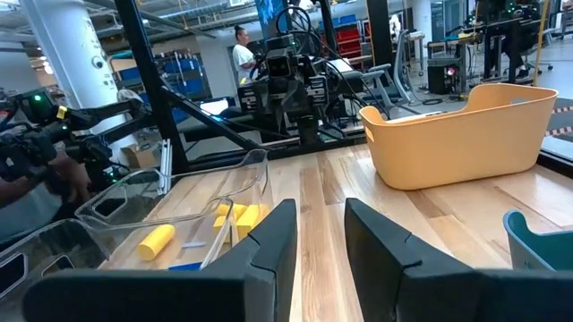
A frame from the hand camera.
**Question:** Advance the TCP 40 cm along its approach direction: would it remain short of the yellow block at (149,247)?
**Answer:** no

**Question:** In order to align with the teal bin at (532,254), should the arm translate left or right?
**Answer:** right

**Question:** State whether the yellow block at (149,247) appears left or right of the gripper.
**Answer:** left

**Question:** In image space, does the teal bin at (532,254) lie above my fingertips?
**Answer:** no

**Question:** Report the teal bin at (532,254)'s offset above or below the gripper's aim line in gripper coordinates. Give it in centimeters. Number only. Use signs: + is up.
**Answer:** -8.0

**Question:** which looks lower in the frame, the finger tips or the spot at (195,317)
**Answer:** the spot at (195,317)

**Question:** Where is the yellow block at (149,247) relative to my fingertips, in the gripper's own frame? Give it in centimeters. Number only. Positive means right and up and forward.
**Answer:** -21.6, -20.9, 25.4

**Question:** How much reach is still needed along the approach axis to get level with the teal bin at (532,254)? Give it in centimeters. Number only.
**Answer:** 7.5

